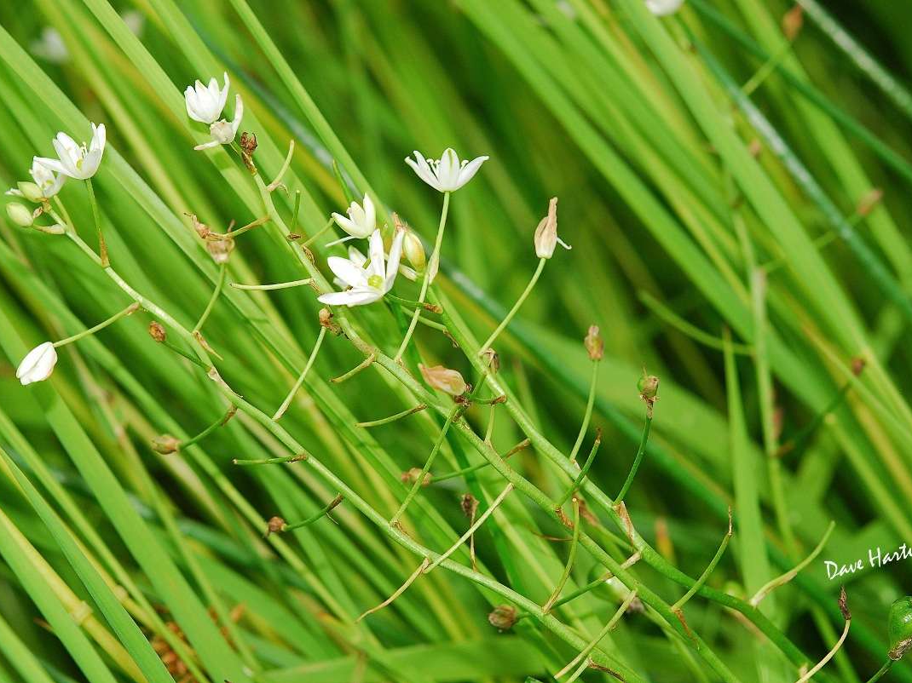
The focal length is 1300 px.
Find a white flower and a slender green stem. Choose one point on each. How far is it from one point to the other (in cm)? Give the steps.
White flower: at (368, 275), depth ≈ 15.5 cm
Slender green stem: at (425, 278), depth ≈ 15.6 cm
Offset in the image plane ≈ 0.7 cm
Depth offset = 15.6 − 15.5 = 0.1 cm
Straight-line distance = √(offset in the image plane² + depth offset²) = √(0.7² + 0.1²) = 0.7 cm
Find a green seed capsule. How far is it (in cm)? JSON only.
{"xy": [905, 624], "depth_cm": 16.0}
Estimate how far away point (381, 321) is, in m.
0.18
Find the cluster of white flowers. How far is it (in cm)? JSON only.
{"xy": [212, 111], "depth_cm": 16.2}
